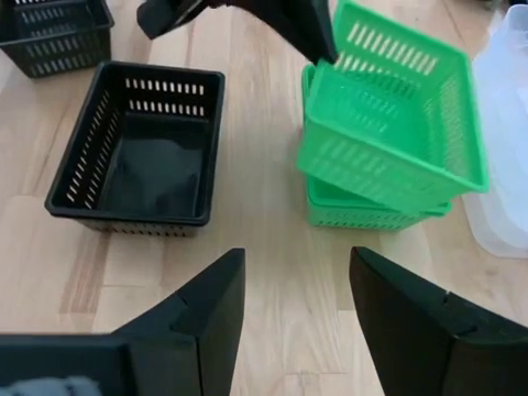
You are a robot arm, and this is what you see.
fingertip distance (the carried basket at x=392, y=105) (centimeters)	22.9
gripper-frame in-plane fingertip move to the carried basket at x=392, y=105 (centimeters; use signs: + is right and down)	[9.4, -2.6]
